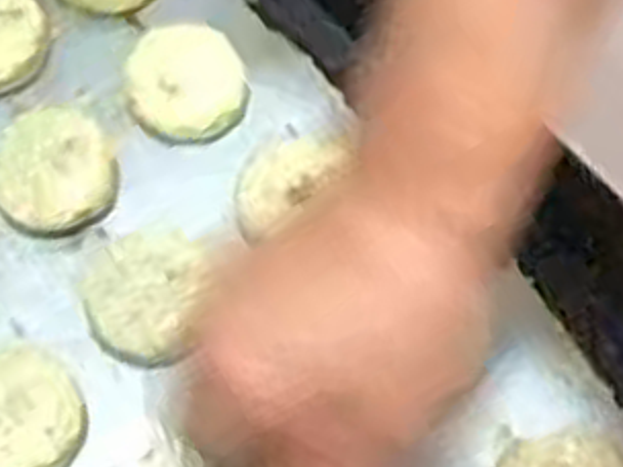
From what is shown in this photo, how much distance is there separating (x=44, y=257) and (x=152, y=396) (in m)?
0.09

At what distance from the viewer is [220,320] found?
430 millimetres

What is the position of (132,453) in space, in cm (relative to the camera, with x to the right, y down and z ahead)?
(-7.4, 9.1, 60.6)

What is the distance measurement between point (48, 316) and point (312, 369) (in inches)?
9.04

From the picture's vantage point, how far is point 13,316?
637 millimetres

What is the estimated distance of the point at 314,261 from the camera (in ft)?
1.43

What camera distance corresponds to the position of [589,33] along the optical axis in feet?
1.38

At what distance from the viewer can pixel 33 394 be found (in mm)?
595

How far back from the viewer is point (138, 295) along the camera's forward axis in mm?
627

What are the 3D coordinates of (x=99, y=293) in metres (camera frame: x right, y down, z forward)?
(-0.091, 0.026, 0.627)

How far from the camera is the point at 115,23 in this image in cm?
69.6

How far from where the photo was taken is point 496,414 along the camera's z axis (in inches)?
24.30

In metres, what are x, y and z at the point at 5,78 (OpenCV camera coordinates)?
(-0.143, -0.072, 0.670)

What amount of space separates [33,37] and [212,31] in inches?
3.34

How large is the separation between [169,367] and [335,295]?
0.20 metres

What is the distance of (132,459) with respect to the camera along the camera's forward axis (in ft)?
1.99
